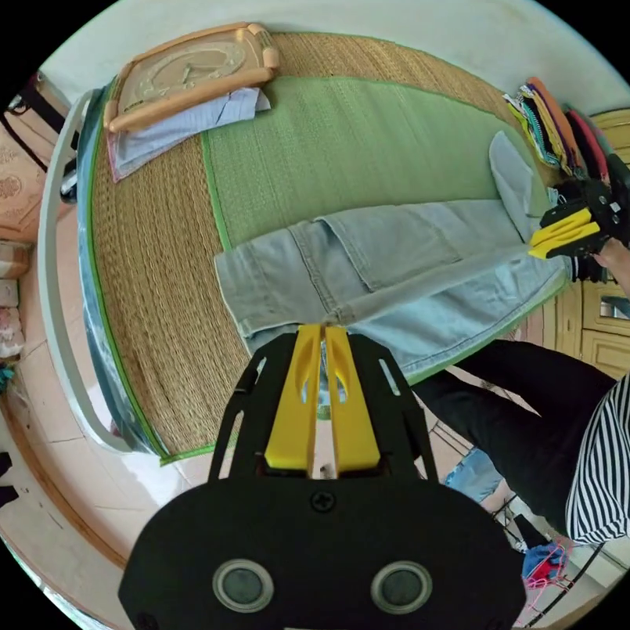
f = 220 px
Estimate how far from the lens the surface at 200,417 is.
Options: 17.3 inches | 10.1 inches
10.1 inches
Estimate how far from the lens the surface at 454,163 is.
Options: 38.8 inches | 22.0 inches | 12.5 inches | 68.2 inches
12.5 inches
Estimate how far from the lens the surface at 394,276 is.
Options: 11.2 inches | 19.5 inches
11.2 inches
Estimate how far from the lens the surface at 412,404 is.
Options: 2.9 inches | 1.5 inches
2.9 inches
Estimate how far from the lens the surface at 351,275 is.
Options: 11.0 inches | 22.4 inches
11.0 inches
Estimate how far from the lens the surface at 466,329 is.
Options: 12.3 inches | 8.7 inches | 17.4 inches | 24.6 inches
12.3 inches
